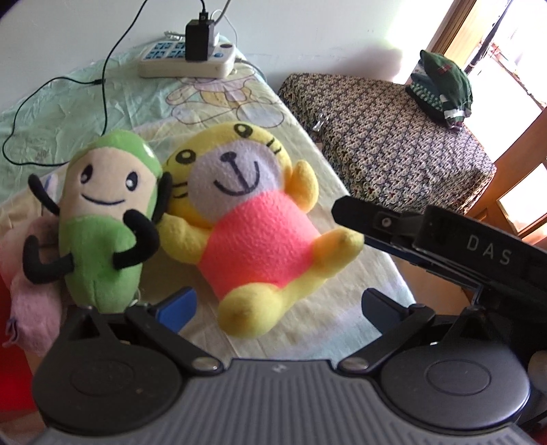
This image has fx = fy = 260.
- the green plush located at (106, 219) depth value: 11.9 cm
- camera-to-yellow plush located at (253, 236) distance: 17.1 cm
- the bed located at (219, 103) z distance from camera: 32.7 cm
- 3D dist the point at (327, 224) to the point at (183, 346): 22.3 cm
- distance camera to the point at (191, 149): 18.9 cm
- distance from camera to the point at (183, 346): 6.7 cm
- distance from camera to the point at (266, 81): 65.8 cm
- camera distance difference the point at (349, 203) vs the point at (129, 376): 9.7 cm
